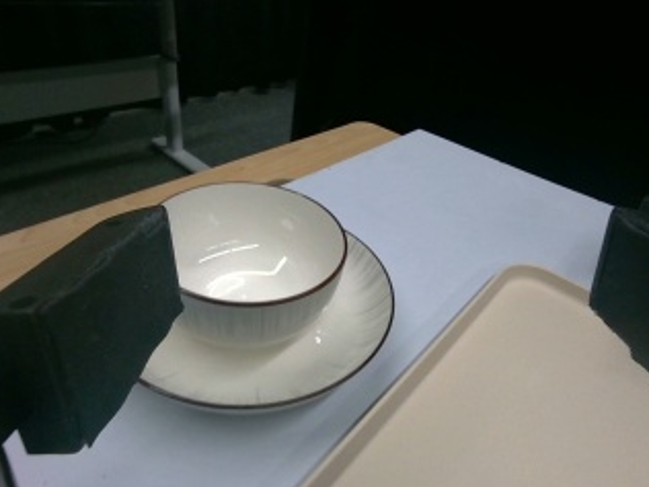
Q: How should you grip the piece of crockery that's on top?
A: Gently, by its rim
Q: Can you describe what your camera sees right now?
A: A white bowl with a dark brown rim sits on a matching plate, between the dark fingers of my gripper. Beside them is a beige tray, and a pale sheet covers much of the wooden table. The background is dark, with part of a metal-legged piece of furniture visible on the left.
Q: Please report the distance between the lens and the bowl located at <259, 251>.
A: Roughly 0.320 meters.
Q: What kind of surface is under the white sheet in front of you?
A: A light wooden tabletop
